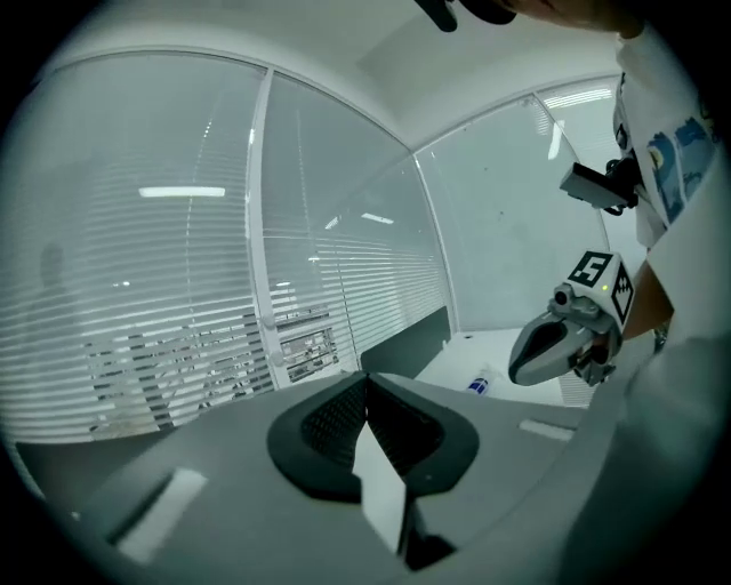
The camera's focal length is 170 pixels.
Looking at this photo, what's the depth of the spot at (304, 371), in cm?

43.0 cm.

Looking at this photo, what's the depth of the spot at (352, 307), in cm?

59.5 cm.

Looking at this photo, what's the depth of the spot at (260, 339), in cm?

36.9 cm.

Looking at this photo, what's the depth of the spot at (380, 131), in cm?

106.1 cm.

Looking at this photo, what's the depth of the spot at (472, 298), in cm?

114.2 cm.

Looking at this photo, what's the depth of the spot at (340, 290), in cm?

57.7 cm.

